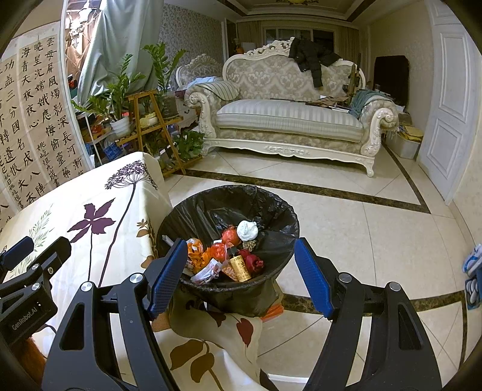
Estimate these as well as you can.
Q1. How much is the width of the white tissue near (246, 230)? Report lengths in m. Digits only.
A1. 0.04

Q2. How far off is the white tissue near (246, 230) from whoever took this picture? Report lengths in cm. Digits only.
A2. 34

